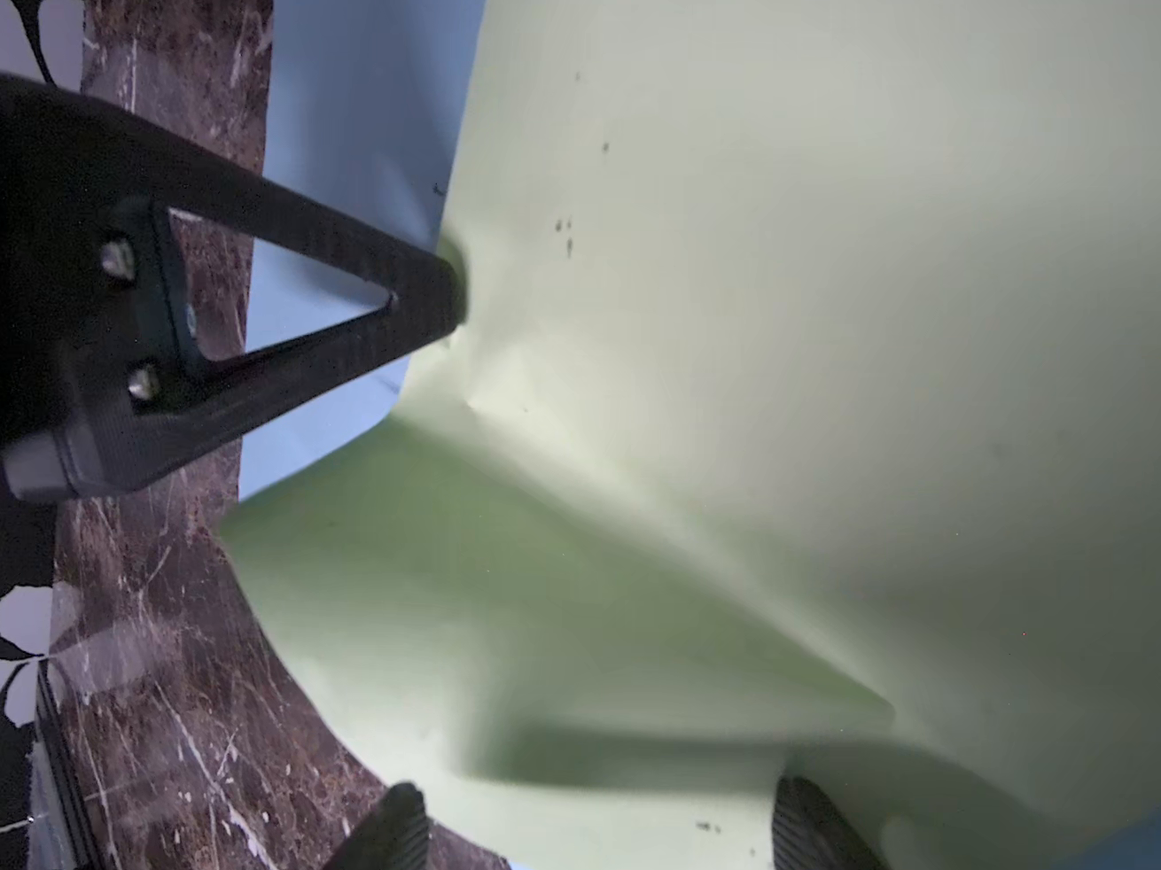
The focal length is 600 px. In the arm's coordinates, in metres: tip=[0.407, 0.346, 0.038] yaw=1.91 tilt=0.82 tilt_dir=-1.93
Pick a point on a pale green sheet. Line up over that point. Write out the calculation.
Pale green sheet: pixel (931, 478)
Going straight down, the gripper lands at: (647, 773)
Error right in the image ≈ 0.045 m
Error up in the image ≈ 0.049 m
Image right, in the arm's axes = (cos(yaw), sin(yaw)) = (cos(1.91), sin(1.91)) = (-0.333, 0.943)
Image up, in the arm's axes = (-sin(yaw), cos(yaw)) = (-0.943, -0.333)
Move = error right × image right + error up × image up = 0.045 × (-0.333, 0.943) + 0.049 × (-0.943, -0.333) = (-0.061, 0.026) m
Goal = tip + move = (0.407, 0.346) + (-0.061, 0.026) = (0.346, 0.372) m
Length of the move = √((-0.061)² + 0.026²) = 0.066 m
Lined up before moving (within 0.02 m)? 0.066 ≥ 0.02, so no
